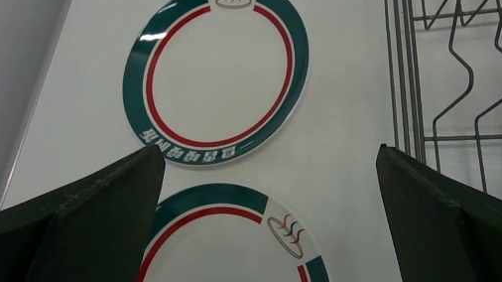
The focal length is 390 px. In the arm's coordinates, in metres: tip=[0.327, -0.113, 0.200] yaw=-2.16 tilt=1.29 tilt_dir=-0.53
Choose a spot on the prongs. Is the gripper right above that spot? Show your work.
Prongs: pixel (471, 76)
Where the gripper would land: (328, 220)
Error right in the image ≈ 0.130 m
Error up in the image ≈ 0.111 m
Image right, in the arm's axes = (cos(yaw), sin(yaw)) = (cos(-2.16), sin(-2.16)) = (-0.556, -0.831)
Image up, in the arm's axes = (-sin(yaw), cos(yaw)) = (0.831, -0.556)
Move = error right × image right + error up × image up = 0.130 × (-0.556, -0.831) + 0.111 × (0.831, -0.556) = (0.020, -0.170) m
New position = tip + move = (0.327, -0.113) + (0.020, -0.170) = (0.347, -0.283) m
Distance to move = √(0.020² + (-0.170)²) = 0.171 m
Lined up (within 0.02 m)? 0.171 ≥ 0.02, so no
